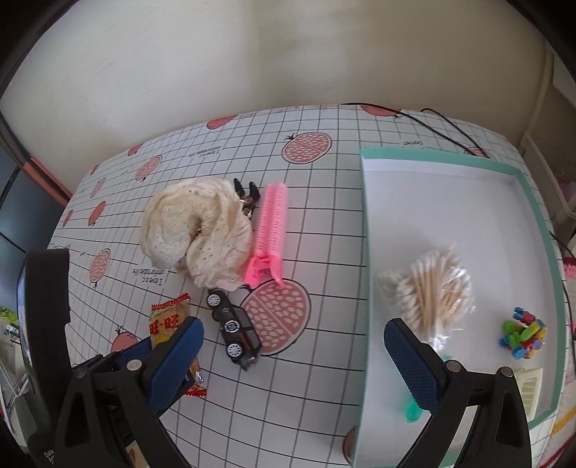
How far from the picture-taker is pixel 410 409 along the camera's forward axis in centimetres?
11.7

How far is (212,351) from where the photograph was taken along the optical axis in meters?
0.179

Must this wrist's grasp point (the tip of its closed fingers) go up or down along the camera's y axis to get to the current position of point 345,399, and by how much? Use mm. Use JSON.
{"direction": "down", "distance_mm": 76}

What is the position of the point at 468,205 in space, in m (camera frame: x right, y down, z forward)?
(0.191, -0.053, 0.180)

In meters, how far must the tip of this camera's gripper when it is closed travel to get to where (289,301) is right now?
0.058

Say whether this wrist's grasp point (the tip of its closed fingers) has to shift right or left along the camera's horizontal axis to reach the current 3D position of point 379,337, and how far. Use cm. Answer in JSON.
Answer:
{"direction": "right", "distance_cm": 6.7}

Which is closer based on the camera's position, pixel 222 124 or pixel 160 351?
pixel 160 351

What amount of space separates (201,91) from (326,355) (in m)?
0.540

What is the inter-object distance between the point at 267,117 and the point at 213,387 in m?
0.389

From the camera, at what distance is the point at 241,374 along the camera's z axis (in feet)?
0.545

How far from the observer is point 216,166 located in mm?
292

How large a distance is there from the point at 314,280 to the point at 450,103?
0.433 metres

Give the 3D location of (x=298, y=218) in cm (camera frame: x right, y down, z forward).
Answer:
(0.6, -3.6, 22.1)

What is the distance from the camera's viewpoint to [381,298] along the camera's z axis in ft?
0.548

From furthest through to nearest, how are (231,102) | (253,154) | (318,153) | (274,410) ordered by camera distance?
1. (231,102)
2. (253,154)
3. (318,153)
4. (274,410)

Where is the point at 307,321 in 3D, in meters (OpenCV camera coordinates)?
(0.012, 0.055, 0.176)

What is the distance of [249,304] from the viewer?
193 mm

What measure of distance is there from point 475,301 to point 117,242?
0.474 meters

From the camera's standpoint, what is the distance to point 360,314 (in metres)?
0.169

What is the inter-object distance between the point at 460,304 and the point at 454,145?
0.243 meters

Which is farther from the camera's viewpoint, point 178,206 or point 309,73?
point 309,73

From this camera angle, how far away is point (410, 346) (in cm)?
7.8

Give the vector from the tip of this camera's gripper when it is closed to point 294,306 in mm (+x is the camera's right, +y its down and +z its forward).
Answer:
(0, 8, 55)

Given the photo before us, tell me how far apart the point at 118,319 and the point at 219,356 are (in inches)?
6.62

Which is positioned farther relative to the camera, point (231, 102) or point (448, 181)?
point (231, 102)

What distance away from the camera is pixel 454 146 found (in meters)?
0.225

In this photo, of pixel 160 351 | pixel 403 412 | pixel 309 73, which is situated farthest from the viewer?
pixel 309 73
